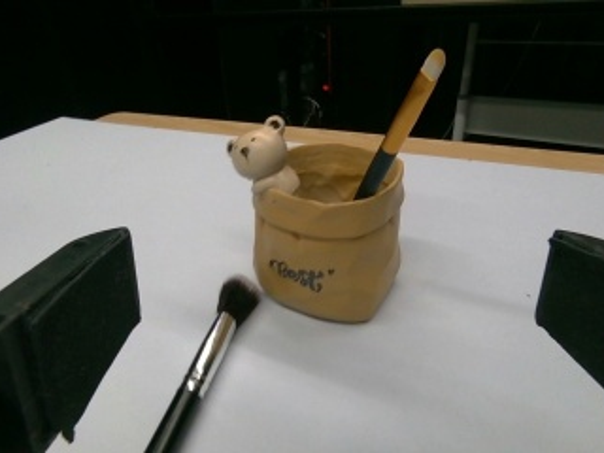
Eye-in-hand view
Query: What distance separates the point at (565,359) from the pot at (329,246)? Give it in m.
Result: Somewhere around 0.124 meters.
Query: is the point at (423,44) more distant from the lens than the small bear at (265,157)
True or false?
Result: True
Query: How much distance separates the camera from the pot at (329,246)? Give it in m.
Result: It's about 0.194 meters away.
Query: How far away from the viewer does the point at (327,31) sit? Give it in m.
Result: Roughly 1.968 meters.
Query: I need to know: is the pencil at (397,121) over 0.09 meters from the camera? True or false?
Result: True
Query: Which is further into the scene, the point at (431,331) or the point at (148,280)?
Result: It would be the point at (148,280).
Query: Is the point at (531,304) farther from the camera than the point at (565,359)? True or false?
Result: True
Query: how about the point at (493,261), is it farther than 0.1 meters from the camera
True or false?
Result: True
